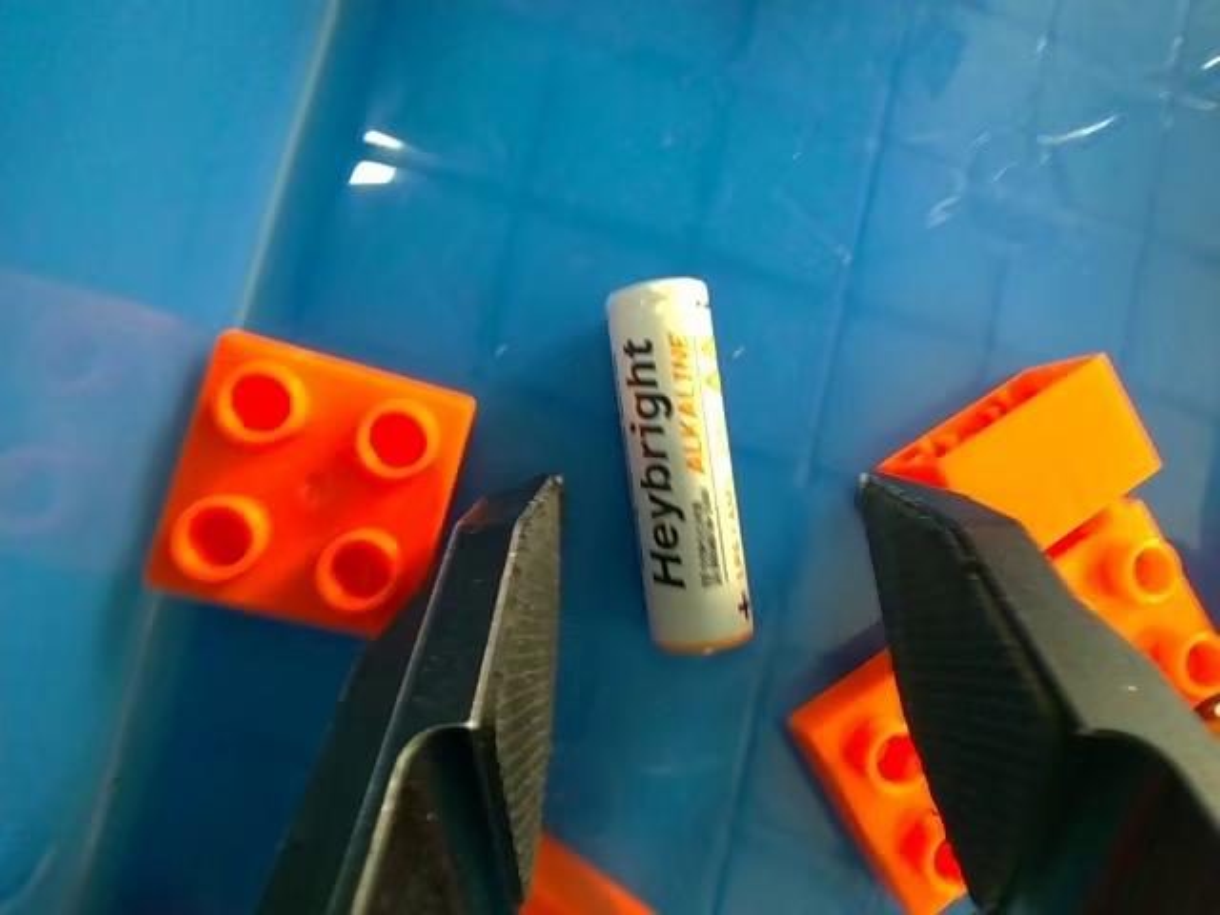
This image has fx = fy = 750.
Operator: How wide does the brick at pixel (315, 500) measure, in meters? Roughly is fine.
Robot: 0.03 meters.
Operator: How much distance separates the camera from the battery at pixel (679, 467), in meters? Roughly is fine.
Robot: 0.10 meters.
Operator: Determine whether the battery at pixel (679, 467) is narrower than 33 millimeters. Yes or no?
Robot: Yes.
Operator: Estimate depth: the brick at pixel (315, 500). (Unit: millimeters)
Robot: 88 millimeters.
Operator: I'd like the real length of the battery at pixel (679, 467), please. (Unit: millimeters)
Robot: 50 millimeters.
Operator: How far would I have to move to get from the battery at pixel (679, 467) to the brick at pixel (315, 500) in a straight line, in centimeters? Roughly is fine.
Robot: 5 centimeters.
